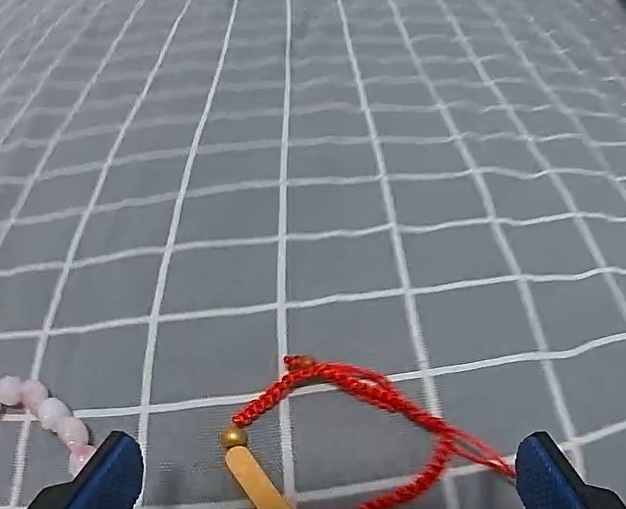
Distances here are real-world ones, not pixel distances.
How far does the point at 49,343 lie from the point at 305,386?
0.105 meters

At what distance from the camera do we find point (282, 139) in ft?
0.853

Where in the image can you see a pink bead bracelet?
(11,447)

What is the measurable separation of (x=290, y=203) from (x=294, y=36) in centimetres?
20.5

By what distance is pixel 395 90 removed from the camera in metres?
0.302

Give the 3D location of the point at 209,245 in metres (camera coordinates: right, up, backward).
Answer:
(-0.045, 0.004, -0.204)

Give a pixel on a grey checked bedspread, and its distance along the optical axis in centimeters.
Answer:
[322,151], 25.2 centimeters

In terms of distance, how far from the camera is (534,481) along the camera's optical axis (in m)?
0.096

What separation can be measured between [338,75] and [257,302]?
197 millimetres

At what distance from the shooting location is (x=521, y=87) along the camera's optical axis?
12.40 inches

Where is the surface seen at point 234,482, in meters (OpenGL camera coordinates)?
(-0.025, -0.070, -0.135)

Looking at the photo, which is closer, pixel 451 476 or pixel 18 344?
pixel 451 476

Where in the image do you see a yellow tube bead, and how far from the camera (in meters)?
[259, 487], 0.131 meters

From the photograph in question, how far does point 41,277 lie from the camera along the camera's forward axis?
194 mm

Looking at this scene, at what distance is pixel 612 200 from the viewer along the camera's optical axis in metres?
0.229

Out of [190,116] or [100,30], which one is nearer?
[190,116]

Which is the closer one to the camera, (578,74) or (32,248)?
(32,248)

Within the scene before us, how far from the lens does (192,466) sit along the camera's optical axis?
0.456ft

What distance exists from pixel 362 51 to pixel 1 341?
1.000 ft

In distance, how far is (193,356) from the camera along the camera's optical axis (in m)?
0.166
